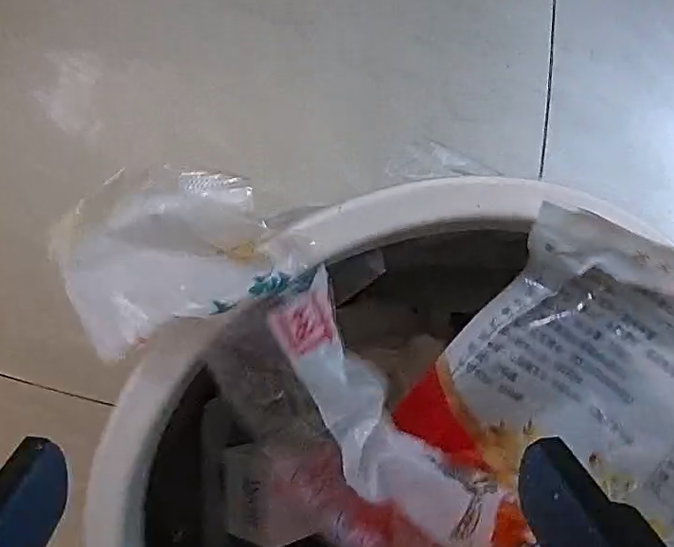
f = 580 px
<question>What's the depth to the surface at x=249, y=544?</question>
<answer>0.263 m</answer>
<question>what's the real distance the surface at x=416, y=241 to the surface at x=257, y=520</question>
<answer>0.161 m</answer>
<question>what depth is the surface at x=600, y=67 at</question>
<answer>0.458 m</answer>
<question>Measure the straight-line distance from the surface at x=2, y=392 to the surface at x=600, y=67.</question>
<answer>0.586 m</answer>
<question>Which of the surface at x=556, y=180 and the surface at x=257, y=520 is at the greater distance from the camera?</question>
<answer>The surface at x=556, y=180</answer>
